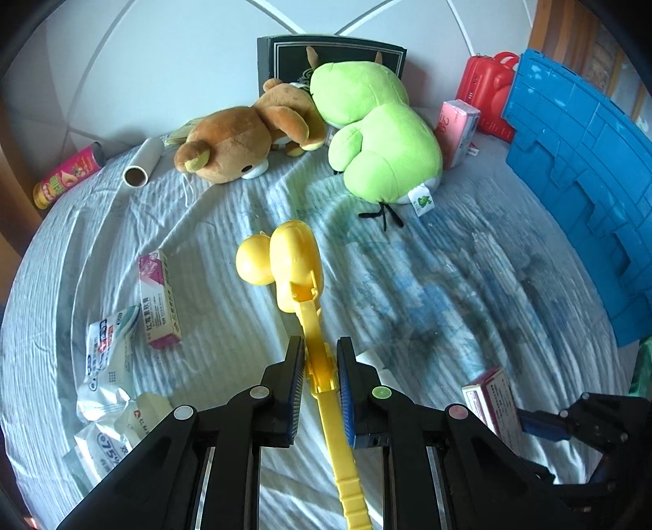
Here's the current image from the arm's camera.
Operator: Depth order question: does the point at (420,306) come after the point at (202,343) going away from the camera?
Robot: yes
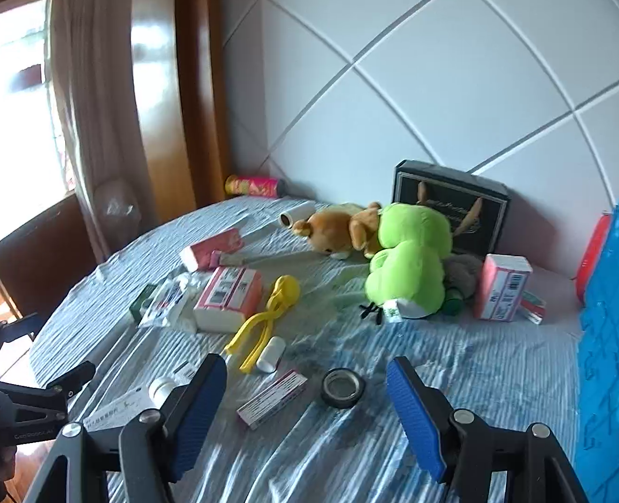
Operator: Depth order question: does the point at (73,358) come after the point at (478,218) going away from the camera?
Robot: no
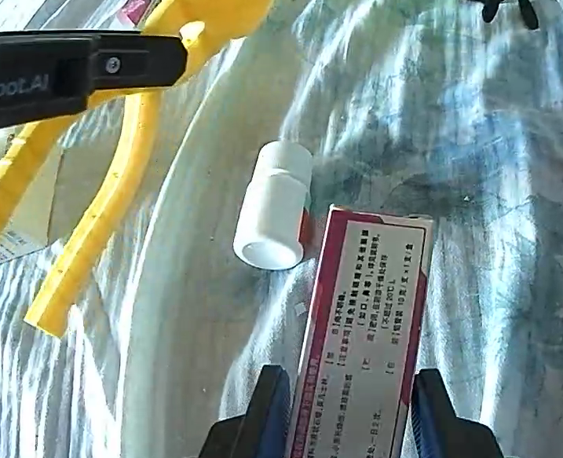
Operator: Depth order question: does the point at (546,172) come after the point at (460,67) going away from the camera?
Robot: no
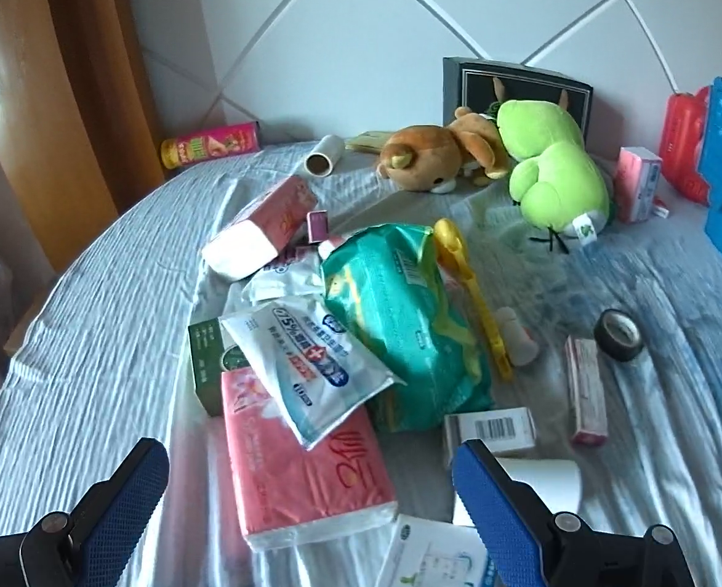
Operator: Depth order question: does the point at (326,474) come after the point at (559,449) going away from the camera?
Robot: no
